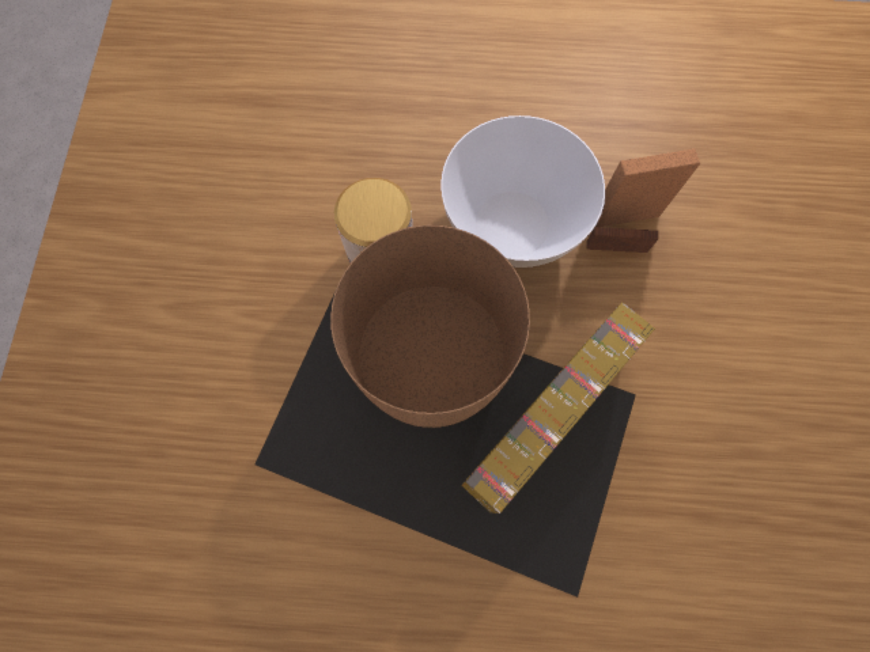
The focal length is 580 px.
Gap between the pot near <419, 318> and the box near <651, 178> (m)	0.156
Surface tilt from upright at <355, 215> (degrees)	90
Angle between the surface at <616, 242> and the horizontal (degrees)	88
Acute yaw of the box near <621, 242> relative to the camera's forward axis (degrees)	86
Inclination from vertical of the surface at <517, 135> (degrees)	16
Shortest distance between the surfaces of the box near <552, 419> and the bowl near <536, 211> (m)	0.071
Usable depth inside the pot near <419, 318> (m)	0.132
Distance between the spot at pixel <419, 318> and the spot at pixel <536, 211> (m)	0.186
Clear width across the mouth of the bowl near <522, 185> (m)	0.161
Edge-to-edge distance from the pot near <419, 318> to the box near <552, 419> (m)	0.029
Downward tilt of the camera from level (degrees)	73
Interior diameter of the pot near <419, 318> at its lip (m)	0.166
